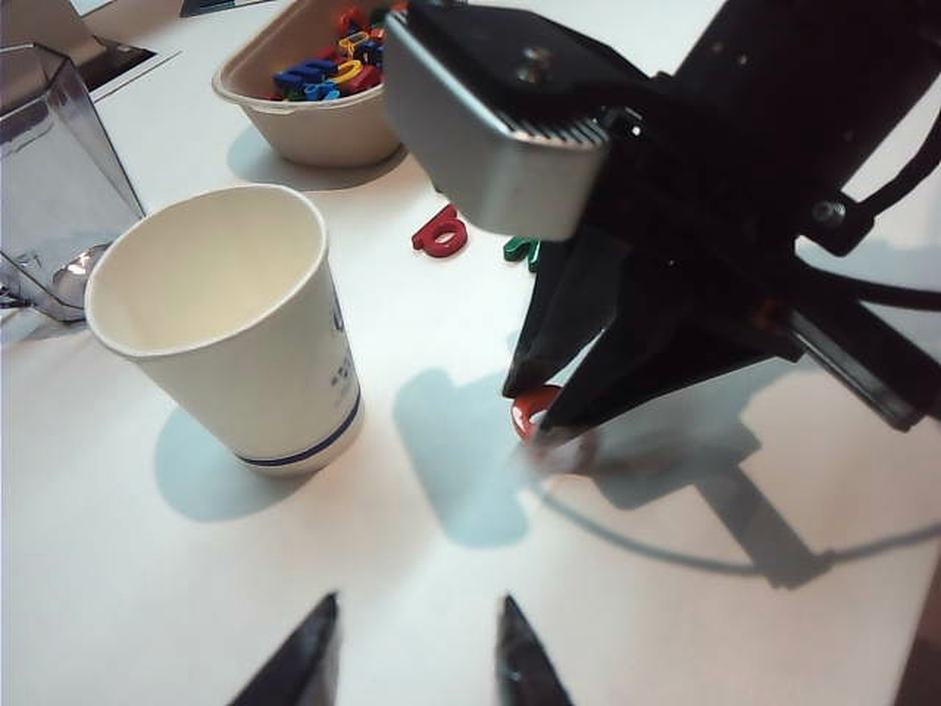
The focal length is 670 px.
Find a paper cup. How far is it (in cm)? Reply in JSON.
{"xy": [213, 294], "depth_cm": 24.2}
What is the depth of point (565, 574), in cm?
21.4
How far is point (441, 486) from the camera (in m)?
0.240
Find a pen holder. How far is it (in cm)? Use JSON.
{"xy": [69, 199], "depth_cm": 27.8}
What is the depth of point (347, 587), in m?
0.220
